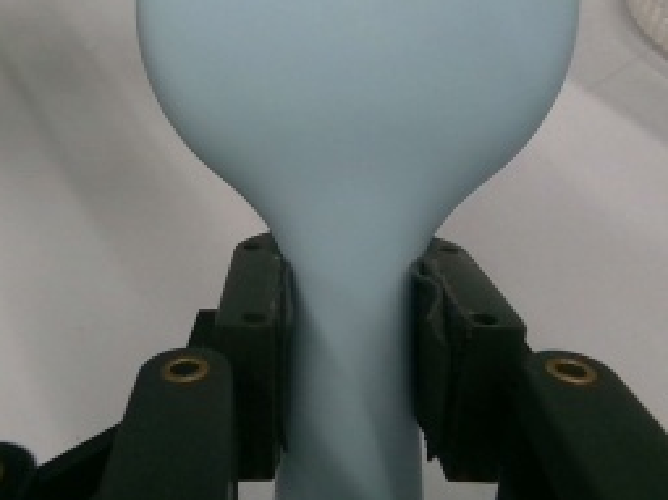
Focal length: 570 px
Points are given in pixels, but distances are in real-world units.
The vector from pixel (40, 388) to pixel (582, 208) has a length of 20.1 centimetres.
A string stretched from pixel (373, 346) to pixel (200, 35) would measure 5.3 centimetres.
Pixel (284, 257) has a depth from the camera of 9.6 centimetres.
The range from the camera to pixel (200, 35) is 7.0 centimetres.
Between pixel (184, 202) and pixel (373, 346), the greater distance from the camera belongs to pixel (184, 202).
